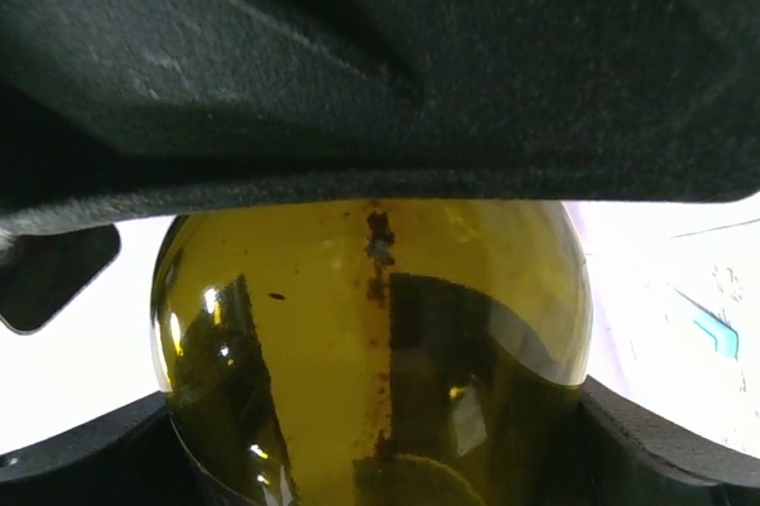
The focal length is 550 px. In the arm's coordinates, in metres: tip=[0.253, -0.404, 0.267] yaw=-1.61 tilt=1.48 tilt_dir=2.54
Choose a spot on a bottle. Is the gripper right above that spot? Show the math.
Bottle: at (373, 323)
Spot straight below the gripper: right of the image
Gap right in the image ≈ -0.034 m
Gap up in the image ≈ 0.063 m
Image right, in the arm's axes = (cos(yaw), sin(yaw)) = (cos(-1.61), sin(-1.61)) = (-0.039, -0.999)
Image up, in the arm's axes = (-sin(yaw), cos(yaw)) = (0.999, -0.039)
Move = gap right * image right + gap up * image up = -0.034 * (-0.039, -0.999) + 0.063 * (0.999, -0.039) = (0.064, 0.032) m
Target = tip + move = (0.253, -0.404) + (0.064, 0.032) = (0.317, -0.372) m
Distance to move = sqrt(0.064^2 + 0.032^2) = 0.072 m
Lined up (within 0.02 m)? 0.072 >= 0.02, so no
